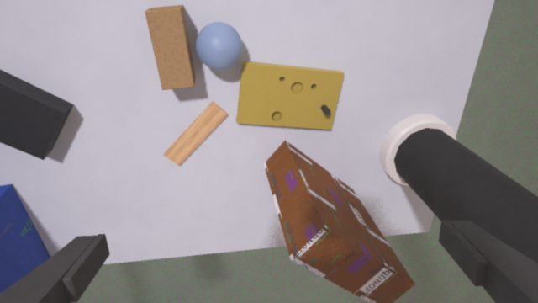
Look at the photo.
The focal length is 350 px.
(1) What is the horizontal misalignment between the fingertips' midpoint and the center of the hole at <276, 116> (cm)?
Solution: 8.9
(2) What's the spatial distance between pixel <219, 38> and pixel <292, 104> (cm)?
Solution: 10.9
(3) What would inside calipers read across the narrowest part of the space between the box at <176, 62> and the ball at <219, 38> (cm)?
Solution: 0.7
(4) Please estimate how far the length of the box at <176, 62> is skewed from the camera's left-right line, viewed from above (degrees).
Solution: 86
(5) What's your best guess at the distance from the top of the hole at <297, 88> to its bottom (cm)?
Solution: 0.5
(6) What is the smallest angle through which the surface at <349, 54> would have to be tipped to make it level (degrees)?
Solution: 0
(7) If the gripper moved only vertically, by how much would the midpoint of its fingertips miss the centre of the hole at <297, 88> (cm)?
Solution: 8.3
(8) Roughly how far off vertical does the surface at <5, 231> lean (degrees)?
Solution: 0
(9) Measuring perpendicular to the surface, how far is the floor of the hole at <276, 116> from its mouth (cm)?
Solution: 0.8
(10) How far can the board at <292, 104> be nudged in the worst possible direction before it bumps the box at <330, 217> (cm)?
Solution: 2.0
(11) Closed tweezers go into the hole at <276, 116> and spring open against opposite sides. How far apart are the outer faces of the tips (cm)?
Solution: 1.2
